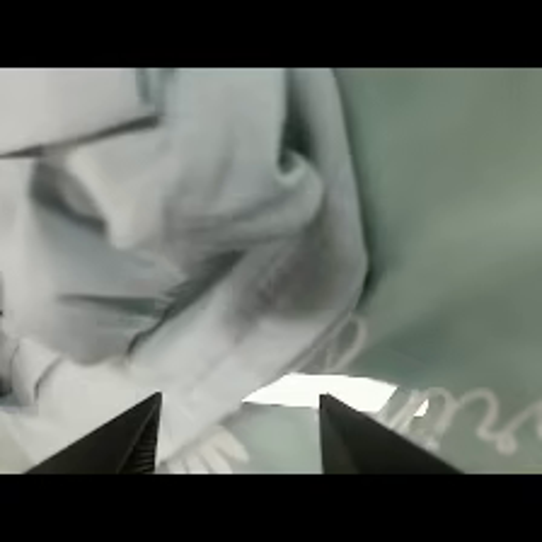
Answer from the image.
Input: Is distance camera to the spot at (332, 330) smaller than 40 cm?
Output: yep
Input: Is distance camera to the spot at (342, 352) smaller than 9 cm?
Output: nope
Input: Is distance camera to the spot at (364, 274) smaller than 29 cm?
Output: yep
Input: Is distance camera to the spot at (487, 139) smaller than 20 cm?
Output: yep
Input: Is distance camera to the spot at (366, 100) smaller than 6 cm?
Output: nope
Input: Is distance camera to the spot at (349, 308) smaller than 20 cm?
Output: yep
